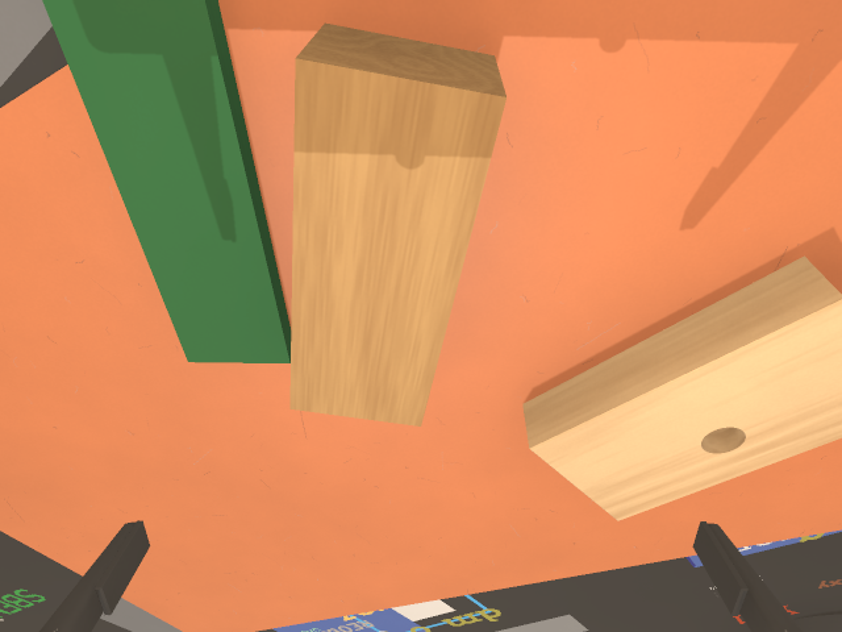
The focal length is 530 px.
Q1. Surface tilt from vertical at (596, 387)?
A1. 0°

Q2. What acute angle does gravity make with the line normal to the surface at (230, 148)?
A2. 1°

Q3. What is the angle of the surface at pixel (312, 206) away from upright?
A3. 90°

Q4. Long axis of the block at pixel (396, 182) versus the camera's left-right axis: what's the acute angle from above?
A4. 81°

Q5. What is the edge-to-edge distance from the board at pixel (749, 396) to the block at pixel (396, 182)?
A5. 40 millimetres

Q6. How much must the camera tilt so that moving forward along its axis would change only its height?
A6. 39°

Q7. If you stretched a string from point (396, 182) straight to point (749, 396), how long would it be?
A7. 117 millimetres

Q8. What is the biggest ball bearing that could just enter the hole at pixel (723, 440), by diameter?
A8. 13 millimetres

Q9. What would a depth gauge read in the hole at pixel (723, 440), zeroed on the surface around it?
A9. 7 millimetres

